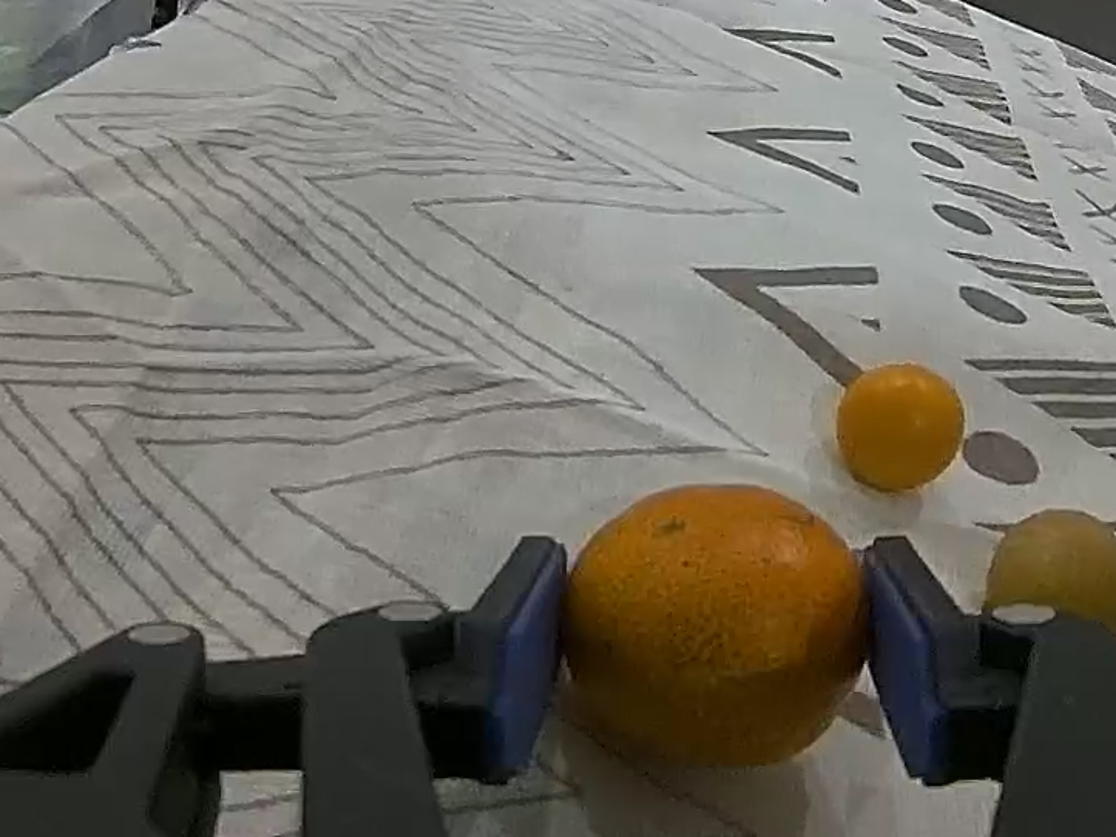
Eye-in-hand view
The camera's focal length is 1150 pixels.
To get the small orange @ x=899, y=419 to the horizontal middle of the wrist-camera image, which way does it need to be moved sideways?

left

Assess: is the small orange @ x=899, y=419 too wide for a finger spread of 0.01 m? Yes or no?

yes

